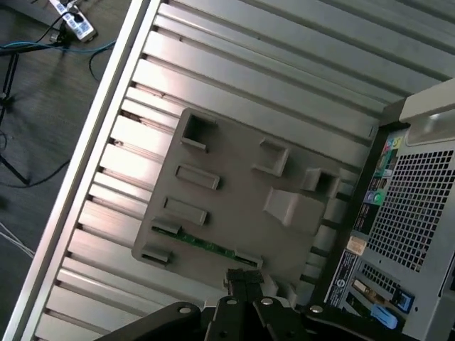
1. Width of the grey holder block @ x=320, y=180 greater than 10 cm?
No.
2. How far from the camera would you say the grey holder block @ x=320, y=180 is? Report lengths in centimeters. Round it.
35
